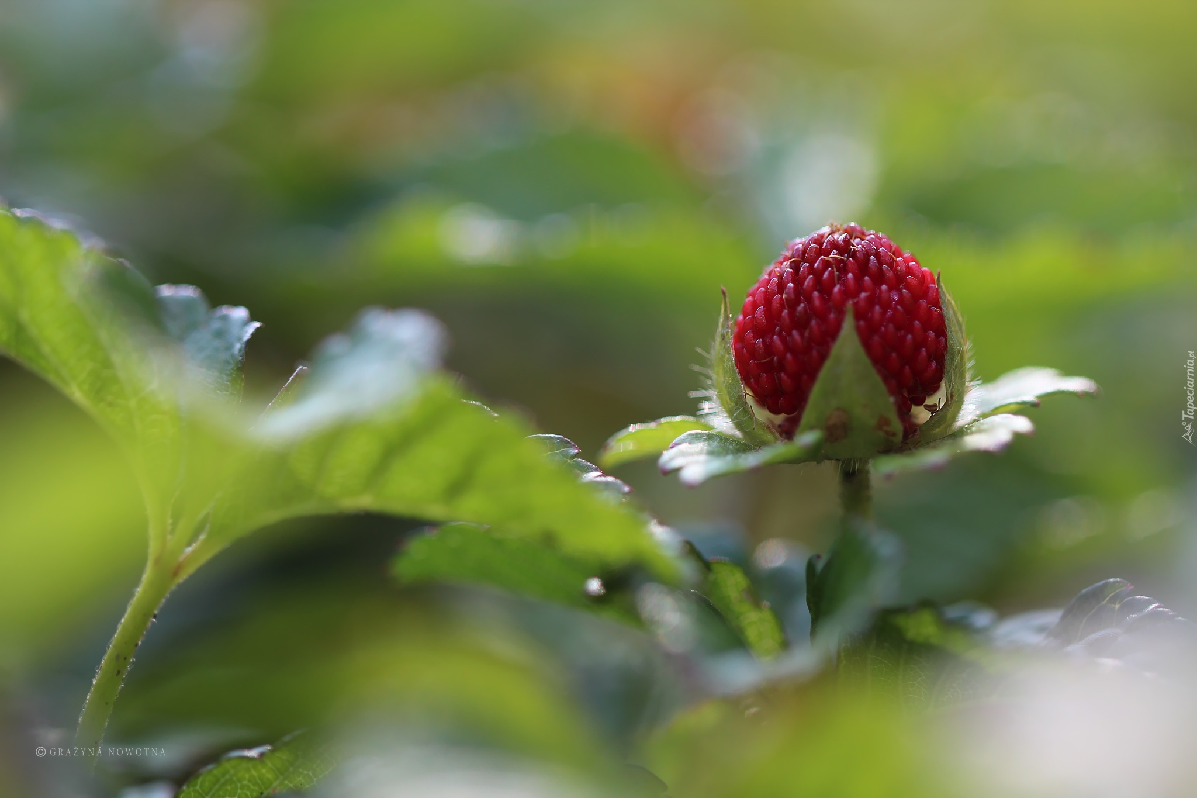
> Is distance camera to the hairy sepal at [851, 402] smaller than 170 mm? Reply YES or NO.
YES
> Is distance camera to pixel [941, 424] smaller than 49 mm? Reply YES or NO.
NO
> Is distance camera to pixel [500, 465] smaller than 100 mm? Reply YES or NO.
YES
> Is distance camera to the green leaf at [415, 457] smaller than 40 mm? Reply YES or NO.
NO
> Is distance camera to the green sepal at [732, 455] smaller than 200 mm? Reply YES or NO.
YES
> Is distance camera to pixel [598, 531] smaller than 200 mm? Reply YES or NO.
YES
